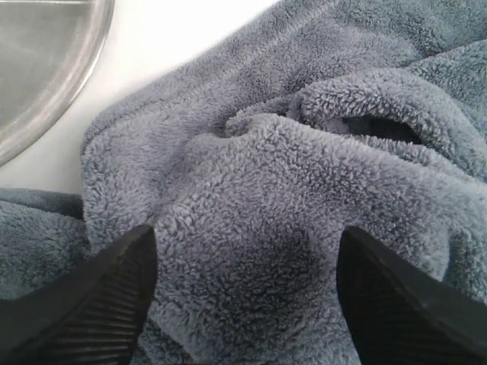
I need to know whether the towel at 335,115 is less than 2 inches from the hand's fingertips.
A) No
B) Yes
A

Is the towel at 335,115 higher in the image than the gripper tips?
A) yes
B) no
A

